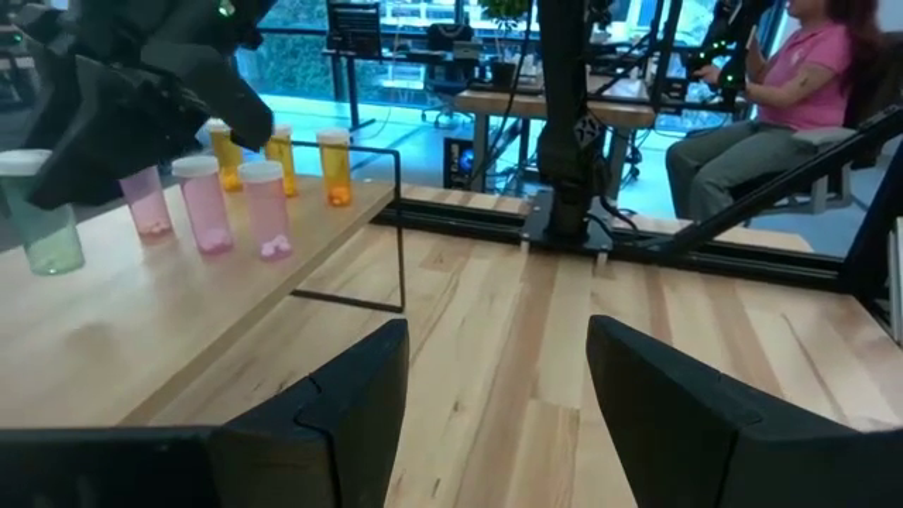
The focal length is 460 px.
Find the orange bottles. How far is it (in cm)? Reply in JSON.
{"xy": [336, 167], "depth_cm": 38.3}
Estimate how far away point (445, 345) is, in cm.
46.4
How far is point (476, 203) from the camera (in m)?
0.806
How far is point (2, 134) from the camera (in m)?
2.465
